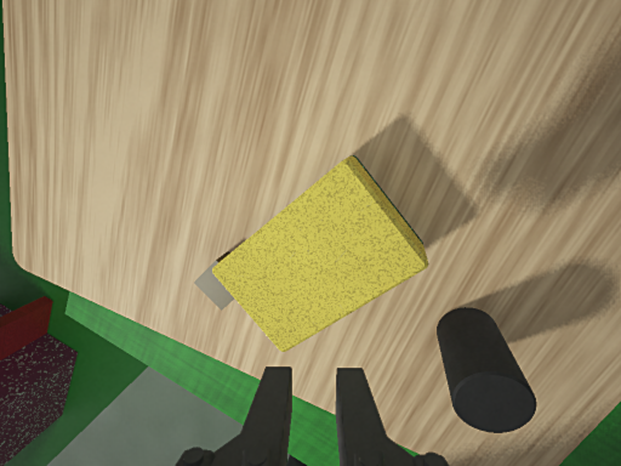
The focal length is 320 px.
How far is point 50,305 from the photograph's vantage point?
3.888ft

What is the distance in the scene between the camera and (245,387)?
25.8 cm

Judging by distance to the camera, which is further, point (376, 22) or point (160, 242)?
point (160, 242)

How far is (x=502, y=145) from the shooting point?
16.3cm

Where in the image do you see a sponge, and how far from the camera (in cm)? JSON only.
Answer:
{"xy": [323, 256], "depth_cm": 16.9}

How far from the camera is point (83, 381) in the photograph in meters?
1.297

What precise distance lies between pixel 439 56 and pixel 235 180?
0.435 ft

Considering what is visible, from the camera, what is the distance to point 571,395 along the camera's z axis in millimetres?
194

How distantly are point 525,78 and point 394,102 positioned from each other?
61 mm

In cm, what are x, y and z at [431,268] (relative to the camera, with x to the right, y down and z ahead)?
(7.3, 2.2, 19.1)

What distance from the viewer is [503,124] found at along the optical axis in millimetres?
160

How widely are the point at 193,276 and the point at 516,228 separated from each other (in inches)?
8.31

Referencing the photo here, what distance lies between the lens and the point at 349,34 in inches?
6.46

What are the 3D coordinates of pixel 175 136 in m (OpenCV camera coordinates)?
(-0.087, -0.062, 0.204)

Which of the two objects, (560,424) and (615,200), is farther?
(560,424)

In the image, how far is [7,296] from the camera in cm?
124.6

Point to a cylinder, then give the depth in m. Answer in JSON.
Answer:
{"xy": [483, 373], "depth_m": 0.142}

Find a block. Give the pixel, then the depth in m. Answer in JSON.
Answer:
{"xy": [214, 285], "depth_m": 0.212}

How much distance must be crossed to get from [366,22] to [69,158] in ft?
0.722

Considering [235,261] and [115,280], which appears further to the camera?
[115,280]
